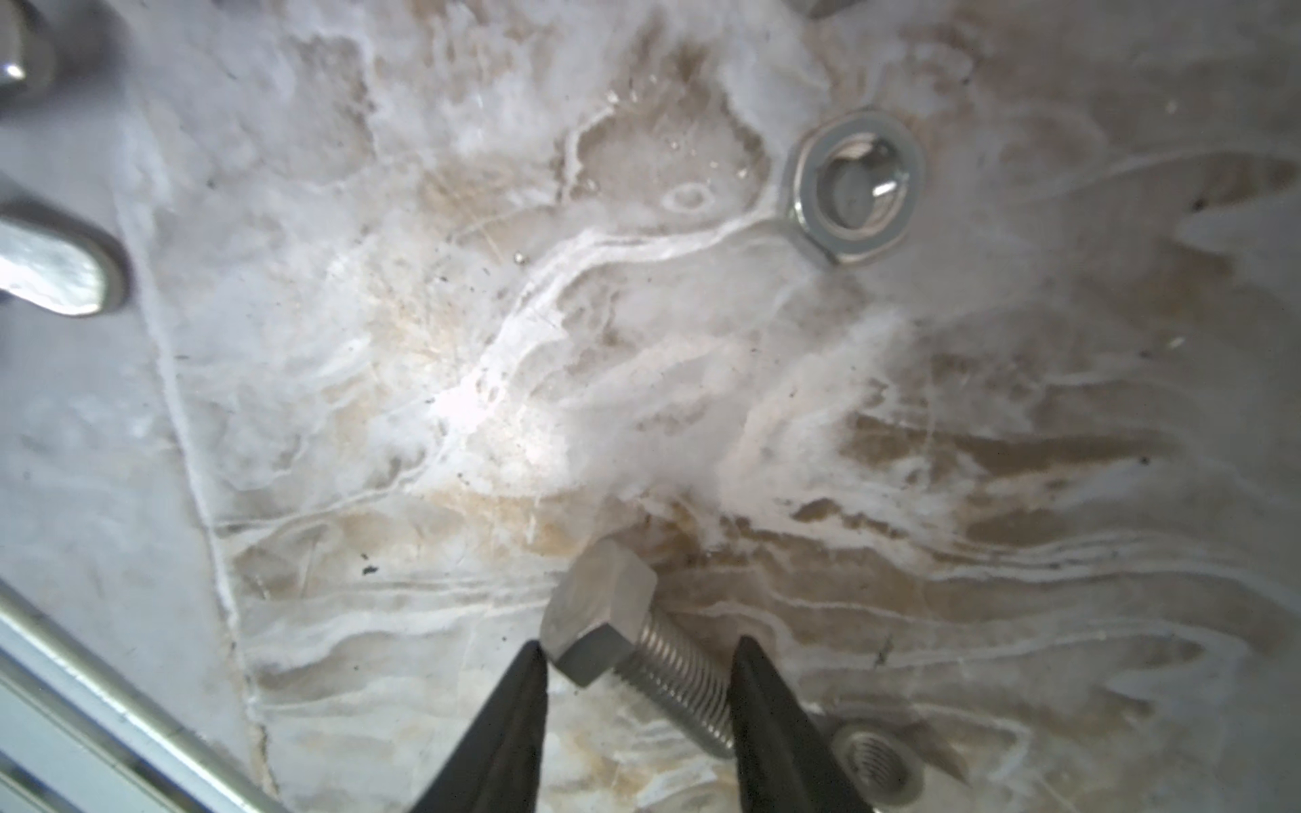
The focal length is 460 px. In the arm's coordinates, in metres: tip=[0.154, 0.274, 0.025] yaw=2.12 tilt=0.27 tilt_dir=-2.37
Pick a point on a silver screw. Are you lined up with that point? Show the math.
Silver screw: pixel (607, 631)
Spot straight below the gripper: (643, 663)
Offset right in the image ≈ -0.005 m
Offset up in the image ≈ 0.016 m
Image right, in the arm's axes = (cos(yaw), sin(yaw)) = (cos(2.12), sin(2.12)) = (-0.522, 0.853)
Image up, in the arm's axes = (-sin(yaw), cos(yaw)) = (-0.853, -0.522)
Move = offset right * image right + offset up * image up = -0.005 * (-0.522, 0.853) + 0.016 * (-0.853, -0.522) = (-0.011, -0.013) m
Goal = tip + move = (0.154, 0.274) + (-0.011, -0.013) = (0.143, 0.261) m
Length of the move = sqrt((-0.011)^2 + (-0.013)^2) = 0.017 m
Lined up (within 0.02 m)? 0.017 < 0.02, so yes
